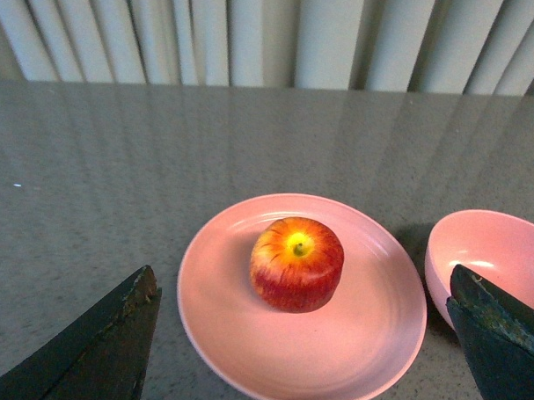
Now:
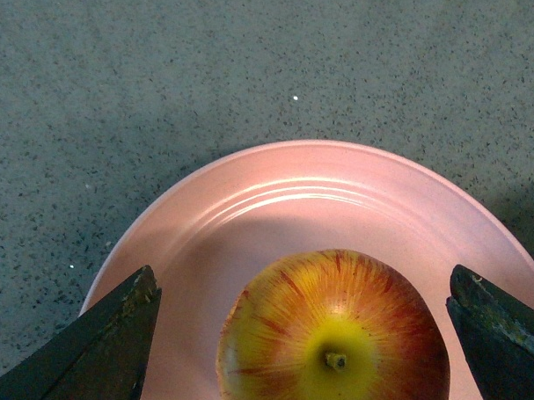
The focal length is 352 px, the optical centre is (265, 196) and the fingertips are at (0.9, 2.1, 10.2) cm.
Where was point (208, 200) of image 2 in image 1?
[241, 218]
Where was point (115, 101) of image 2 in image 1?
[191, 179]
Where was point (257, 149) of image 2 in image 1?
[266, 196]
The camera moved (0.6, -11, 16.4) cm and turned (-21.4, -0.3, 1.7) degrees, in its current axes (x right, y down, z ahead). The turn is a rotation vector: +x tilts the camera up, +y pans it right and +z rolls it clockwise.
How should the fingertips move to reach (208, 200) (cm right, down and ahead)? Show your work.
Same point in image 1: (241, 218)
Lens distortion: small
Corrected for the turn = (241, 218) rotated by (21.4, 0.3, -1.7) degrees = (240, 84)
Parallax in y = 84 - 200 = -116 px
Pixels from centre = 84 - 196 = -112 px
Depth = (focal length × move down - pixels from centre × move ahead) / parallax = (352 × (-11) - (-112) × 16.4) / (-116) = (-3872 - (-1836.8)) / (-116) = -2035.2 / (-116) = 17.5 cm
Right of the camera = (x - centre x) × depth / focal length = (208 - 265) × 17.5 / 352 = -2.8 cm
Down from the camera = (y - centre y) × depth / focal length = (200 - 196) × 17.5 / 352 = 0.2 cm
Offset = (right, down, depth) - fingertips = (-2.8, 0.2, 17.5) - (0.9, 2.1, 10.2) = (-3.7, -1.9, 7.3) cm
Would closing now pinch that exact spot? no
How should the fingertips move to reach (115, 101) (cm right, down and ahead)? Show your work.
Same point in image 1: (191, 179)
Lens distortion: small
Corrected for the turn = (191, 179) rotated by (21.4, 0.3, -1.7) degrees = (184, 41)
Parallax in x = 184 - 115 = 69 px
Pixels from centre = 184 - 265 = -81 px
Depth = (focal length × move right - pixels from centre × move ahead) / parallax = (352 × 0.6 - (-81) × 16.4) / 69 = (211.2 - (-1328.4)) / 69 = 1539.6 / 69 = 22.3 cm
Right of the camera = (x - centre x) × depth / focal length = (115 - 265) × 22.3 / 352 = -9.5 cm
Down from the camera = (y - centre y) × depth / focal length = (101 - 196) × 22.3 / 352 = -6.0 cm
Offset = (right, down, depth) - fingertips = (-9.5, -6.0, 22.3) - (0.9, 2.1, 10.2) = (-10.4, -8.1, 12.1) cm
Would closing now pinch that exact spot? no
